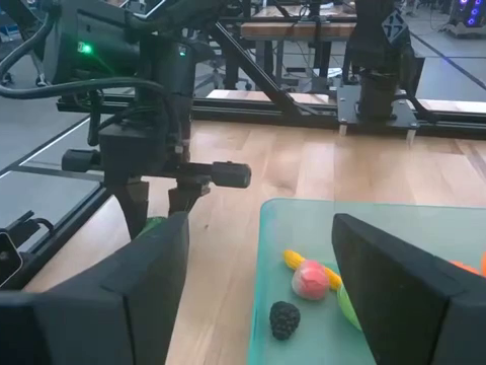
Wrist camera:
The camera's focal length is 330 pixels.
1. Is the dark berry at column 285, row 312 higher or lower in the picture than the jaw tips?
lower
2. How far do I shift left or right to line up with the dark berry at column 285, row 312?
right: 3.3 cm
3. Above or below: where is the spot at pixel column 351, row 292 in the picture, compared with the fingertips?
below
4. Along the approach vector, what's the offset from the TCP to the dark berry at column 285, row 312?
10.2 cm
